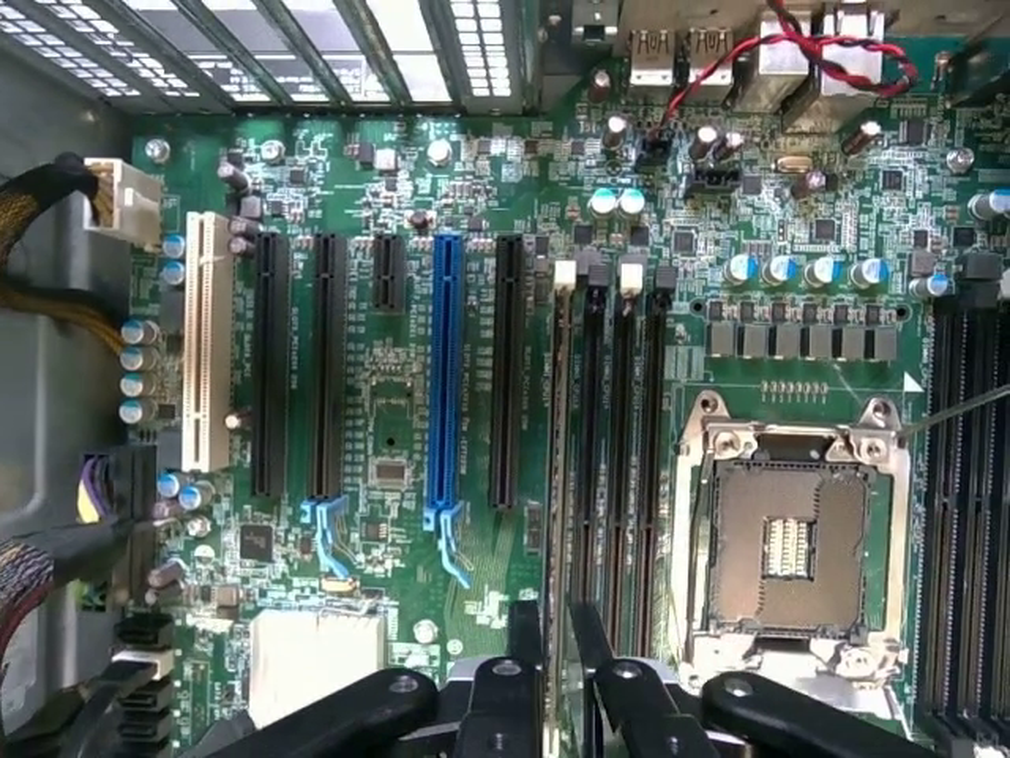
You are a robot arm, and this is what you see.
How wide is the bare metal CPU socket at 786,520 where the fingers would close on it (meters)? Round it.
0.05 m

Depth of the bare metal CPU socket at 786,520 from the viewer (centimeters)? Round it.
21 cm

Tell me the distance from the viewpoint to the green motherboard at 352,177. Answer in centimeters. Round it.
22 cm

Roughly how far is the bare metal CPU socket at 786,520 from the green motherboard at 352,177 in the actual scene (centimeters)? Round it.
19 cm

